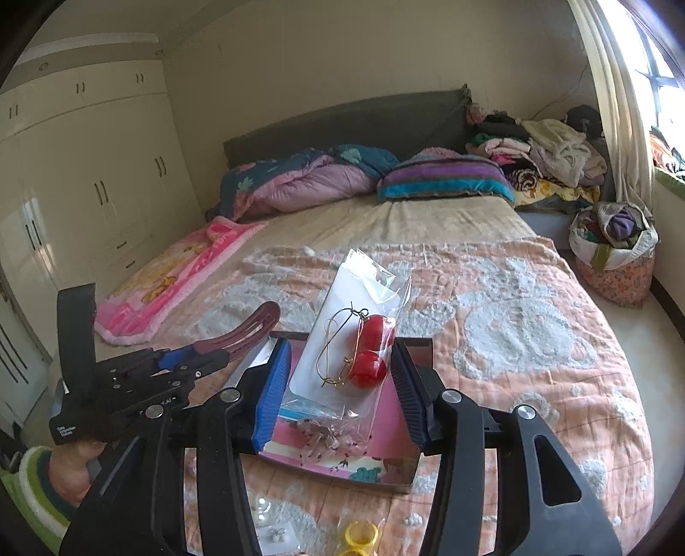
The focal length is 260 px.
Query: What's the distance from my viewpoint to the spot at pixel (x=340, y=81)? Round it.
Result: about 68 inches
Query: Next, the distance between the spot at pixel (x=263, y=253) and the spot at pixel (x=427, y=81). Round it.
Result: about 73 inches
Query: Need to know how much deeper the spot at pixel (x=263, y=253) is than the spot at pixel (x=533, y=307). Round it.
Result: about 20 inches
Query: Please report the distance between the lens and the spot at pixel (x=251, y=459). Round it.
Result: about 11 inches
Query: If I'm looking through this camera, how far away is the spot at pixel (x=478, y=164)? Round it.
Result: about 39 inches
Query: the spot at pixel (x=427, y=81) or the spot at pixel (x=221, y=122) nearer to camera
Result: the spot at pixel (x=427, y=81)
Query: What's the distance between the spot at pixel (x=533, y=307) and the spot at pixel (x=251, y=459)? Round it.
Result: about 21 inches
